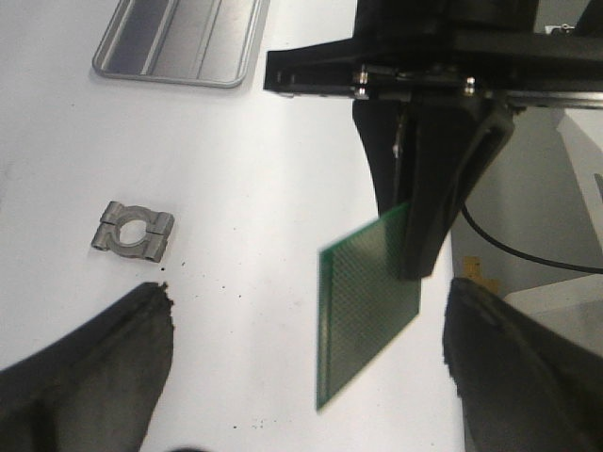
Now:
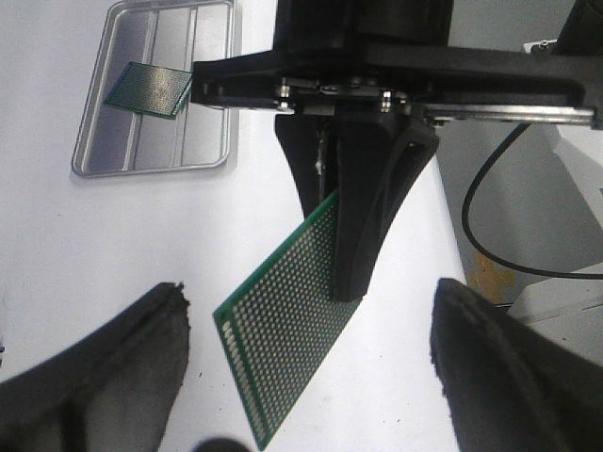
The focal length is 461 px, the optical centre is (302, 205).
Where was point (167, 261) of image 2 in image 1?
[168, 161]
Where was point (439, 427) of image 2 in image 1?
[399, 347]
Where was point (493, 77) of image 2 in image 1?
moved
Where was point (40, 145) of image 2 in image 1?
[66, 38]
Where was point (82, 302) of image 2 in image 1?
[81, 183]
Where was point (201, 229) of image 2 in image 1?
[206, 138]
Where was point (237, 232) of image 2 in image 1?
[241, 147]
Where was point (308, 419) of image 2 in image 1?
[277, 319]
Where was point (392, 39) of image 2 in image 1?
moved
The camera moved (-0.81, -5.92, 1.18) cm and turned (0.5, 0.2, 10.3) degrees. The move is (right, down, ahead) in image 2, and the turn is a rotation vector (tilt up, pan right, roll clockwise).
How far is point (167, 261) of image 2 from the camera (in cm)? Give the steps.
Same point in image 1: (168, 161)
Lens distortion: small
Corrected for the turn = (168, 161) rotated by (-0.5, -0.2, -10.3) degrees = (161, 190)
Parallax in y = 190 − 261 = -71 px
Pixels from centre = 190 − 205 = -15 px
Depth = (focal length × move down − pixels from centre × move ahead) / parallax = (461 × (-5.92) − (-15) × 1.18) / (-71) = (-2729.12 − (-17.7)) / (-71) = -2711.42 / (-71) = 38.2 cm
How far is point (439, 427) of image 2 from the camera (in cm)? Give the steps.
Same point in image 1: (399, 347)
Lens distortion: small
Corrected for the turn = (399, 347) rotated by (-0.5, -0.2, -10.3) degrees = (422, 332)
Parallax in y = 332 − 427 = -95 px
Pixels from centre = 332 − 205 = 127 px
Depth = (focal length × move down − pixels from centre × move ahead) / parallax = (461 × (-5.92) − 127 × 1.18) / (-95) = (-2729.12 − 149.86) / (-95) = -2878.98 / (-95) = 30.3 cm
